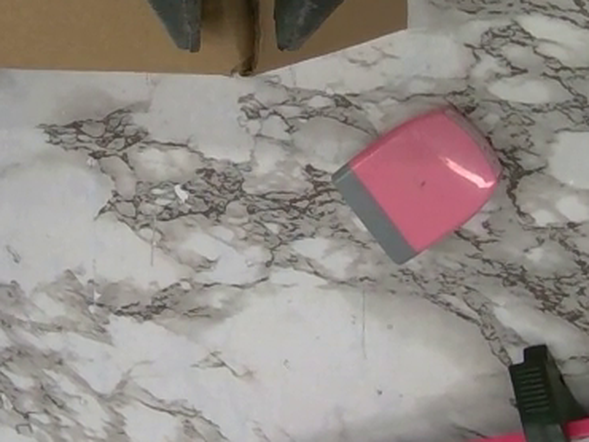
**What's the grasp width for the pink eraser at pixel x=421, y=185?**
0.053 meters.

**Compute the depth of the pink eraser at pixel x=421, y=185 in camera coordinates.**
0.249 meters.

